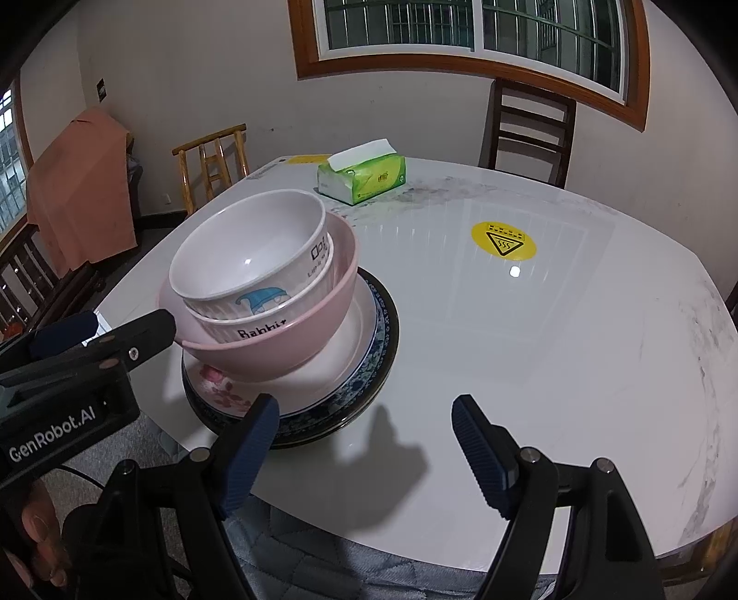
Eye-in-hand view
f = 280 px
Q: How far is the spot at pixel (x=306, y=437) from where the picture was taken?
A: The spot at pixel (x=306, y=437) sits about 173 millimeters away.
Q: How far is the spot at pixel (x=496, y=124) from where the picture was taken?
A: I'd say 816 millimeters.
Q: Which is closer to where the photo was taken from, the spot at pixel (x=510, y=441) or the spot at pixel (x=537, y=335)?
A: Pretty sure it's the spot at pixel (x=510, y=441).
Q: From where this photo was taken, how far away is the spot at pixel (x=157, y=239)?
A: I'd say 1750 millimeters.
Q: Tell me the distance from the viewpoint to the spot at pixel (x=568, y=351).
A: That's 228 millimeters.
